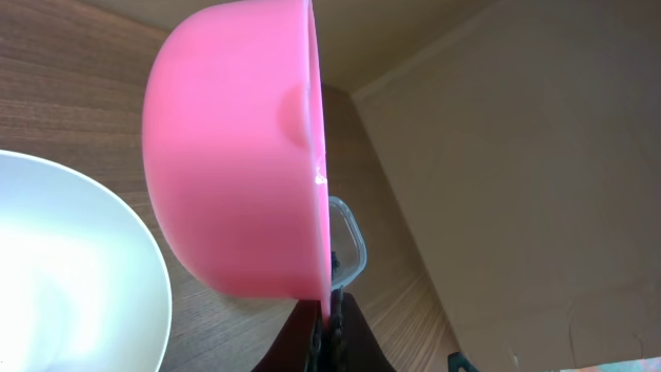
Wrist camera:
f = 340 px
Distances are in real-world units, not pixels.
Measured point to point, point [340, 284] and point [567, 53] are 654 millimetres apart.
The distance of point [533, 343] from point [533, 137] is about 467 millimetres.
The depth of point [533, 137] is 728 millimetres.
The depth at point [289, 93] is 77 millimetres.
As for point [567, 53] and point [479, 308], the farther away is point [479, 308].
